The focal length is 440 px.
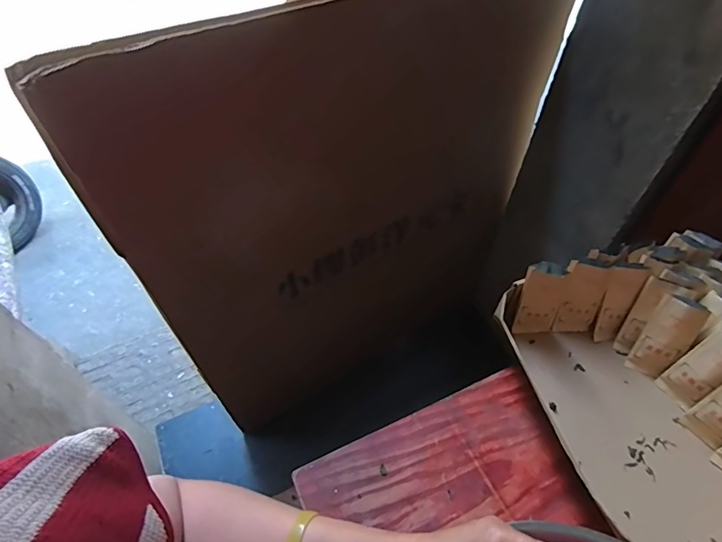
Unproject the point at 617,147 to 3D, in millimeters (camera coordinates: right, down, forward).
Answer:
(401, -193, 679)

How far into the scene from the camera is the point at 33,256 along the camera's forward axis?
5.037ft

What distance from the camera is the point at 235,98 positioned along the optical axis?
1.750 feet

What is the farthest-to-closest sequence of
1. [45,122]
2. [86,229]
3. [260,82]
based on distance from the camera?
[86,229] → [260,82] → [45,122]

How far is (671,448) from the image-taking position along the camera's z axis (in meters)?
0.48

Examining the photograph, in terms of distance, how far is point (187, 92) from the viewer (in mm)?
498

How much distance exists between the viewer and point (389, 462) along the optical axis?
48.0cm

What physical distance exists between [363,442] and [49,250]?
151.9 cm

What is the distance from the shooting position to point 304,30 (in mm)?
507

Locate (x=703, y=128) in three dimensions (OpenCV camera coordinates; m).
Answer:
(0.448, -0.186, 0.563)

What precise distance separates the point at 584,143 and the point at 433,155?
0.870 ft

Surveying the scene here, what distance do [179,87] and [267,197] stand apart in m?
0.20

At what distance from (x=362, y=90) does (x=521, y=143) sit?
13.62 inches

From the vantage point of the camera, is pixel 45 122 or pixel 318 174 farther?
pixel 318 174

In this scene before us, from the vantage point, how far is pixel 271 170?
0.63m

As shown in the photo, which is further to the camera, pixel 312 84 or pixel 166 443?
pixel 166 443

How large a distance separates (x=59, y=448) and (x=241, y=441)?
0.74m

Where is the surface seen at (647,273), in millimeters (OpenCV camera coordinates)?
(351, 4, 523)

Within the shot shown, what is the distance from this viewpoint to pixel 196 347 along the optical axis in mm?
730

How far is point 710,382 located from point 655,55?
421mm

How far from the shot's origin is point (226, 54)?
19.15 inches

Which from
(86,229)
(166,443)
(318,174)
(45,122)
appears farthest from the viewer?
(86,229)

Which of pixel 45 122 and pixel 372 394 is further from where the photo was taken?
pixel 372 394
